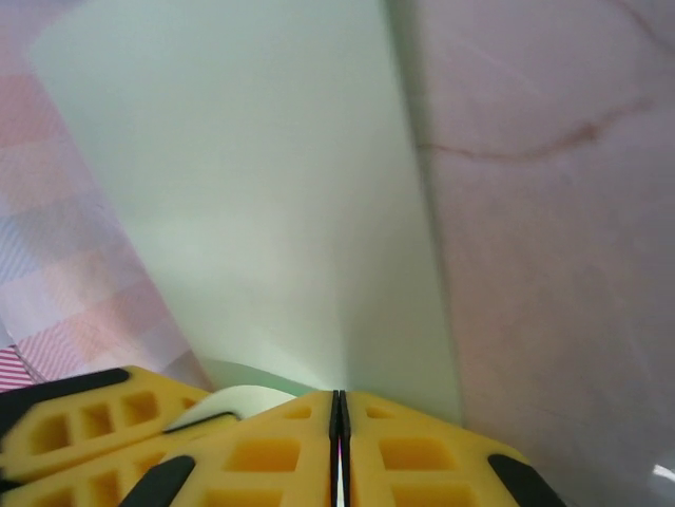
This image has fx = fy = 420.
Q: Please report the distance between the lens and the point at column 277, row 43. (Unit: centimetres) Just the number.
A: 6.8
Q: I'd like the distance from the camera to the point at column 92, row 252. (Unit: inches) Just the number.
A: 7.0
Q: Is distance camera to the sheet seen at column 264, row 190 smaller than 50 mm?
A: no
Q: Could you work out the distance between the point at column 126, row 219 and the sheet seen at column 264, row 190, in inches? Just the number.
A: 3.0
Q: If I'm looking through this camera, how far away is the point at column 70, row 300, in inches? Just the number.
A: 9.5
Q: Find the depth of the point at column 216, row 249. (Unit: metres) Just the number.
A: 0.109
